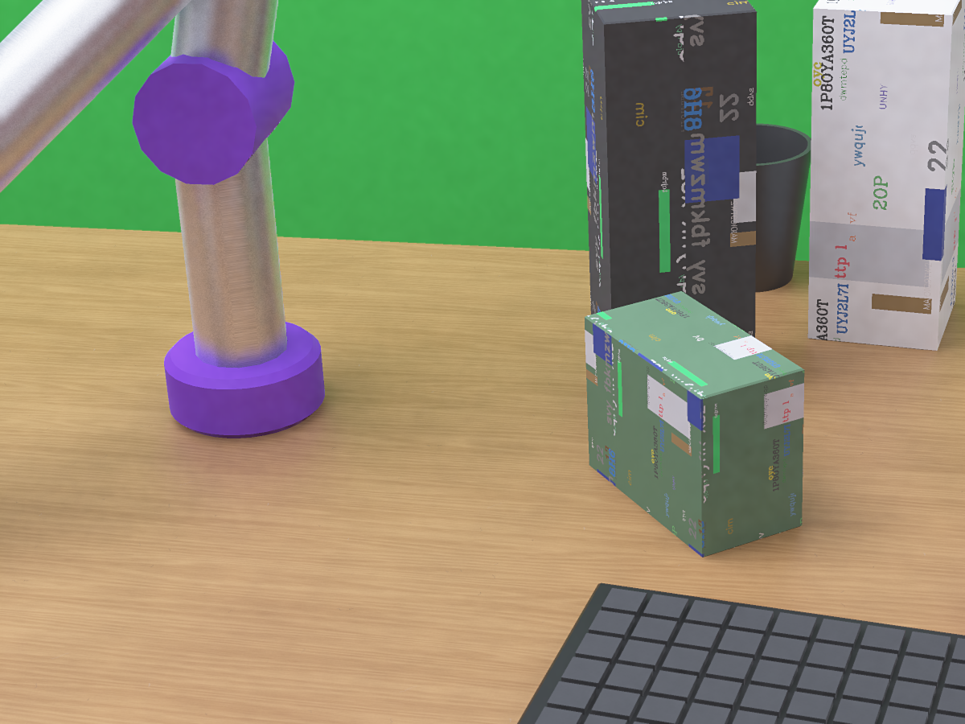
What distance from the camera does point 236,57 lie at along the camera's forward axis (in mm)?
1066

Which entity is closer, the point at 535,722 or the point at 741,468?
the point at 535,722

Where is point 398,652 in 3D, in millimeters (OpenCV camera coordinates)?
(-37, 128, 949)

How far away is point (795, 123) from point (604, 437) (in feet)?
1.95

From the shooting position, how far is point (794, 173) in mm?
1246

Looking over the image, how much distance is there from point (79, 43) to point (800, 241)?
0.77m

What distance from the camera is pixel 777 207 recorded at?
1.25 metres

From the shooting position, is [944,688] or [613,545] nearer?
[944,688]

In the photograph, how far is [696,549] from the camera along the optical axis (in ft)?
3.31

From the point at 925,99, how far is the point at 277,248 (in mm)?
352

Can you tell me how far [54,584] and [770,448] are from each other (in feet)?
1.13

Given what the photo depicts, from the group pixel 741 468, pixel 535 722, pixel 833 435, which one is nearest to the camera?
pixel 535 722

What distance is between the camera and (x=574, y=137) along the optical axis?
1645 mm

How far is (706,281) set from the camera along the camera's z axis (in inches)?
44.01

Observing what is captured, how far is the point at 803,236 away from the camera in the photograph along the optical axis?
5.366ft

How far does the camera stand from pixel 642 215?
1.10 metres

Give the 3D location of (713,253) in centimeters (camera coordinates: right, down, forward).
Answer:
(12.0, -5.6, 111.1)

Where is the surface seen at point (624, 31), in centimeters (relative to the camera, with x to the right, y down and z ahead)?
(7.0, -16.2, 105.5)

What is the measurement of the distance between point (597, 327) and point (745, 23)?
167 mm

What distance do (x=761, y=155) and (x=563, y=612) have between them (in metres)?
0.43

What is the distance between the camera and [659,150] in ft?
3.56

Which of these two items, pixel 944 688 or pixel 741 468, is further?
pixel 741 468

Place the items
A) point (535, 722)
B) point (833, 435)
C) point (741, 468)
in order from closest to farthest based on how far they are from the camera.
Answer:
1. point (535, 722)
2. point (741, 468)
3. point (833, 435)
